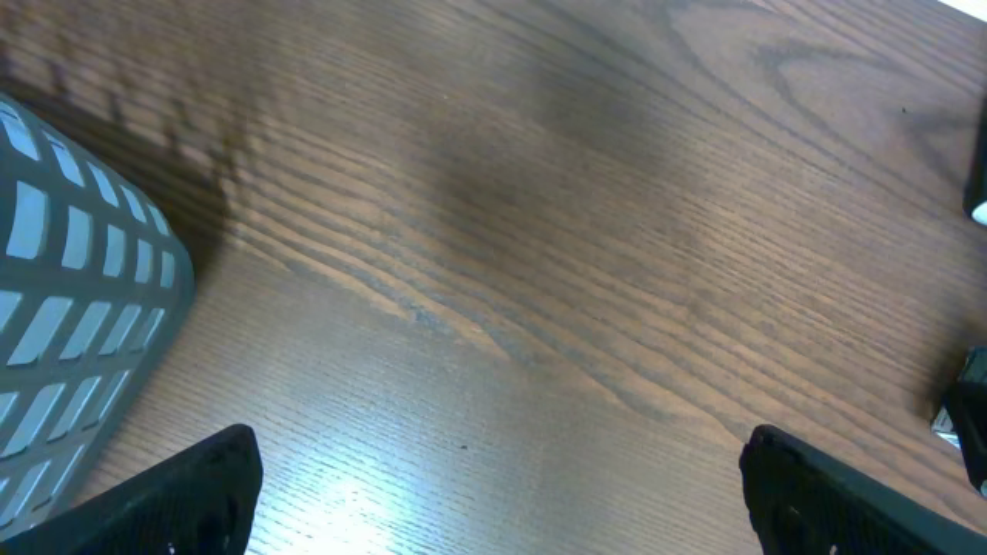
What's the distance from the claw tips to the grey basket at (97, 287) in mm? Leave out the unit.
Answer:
175
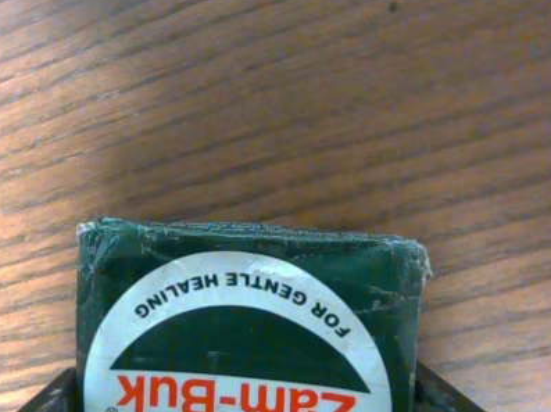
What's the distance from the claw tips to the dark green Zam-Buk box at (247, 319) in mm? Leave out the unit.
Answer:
28
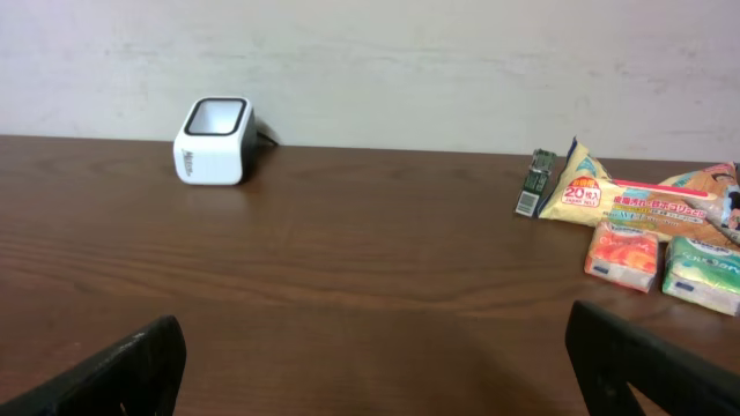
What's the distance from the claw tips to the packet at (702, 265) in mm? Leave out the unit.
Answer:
382
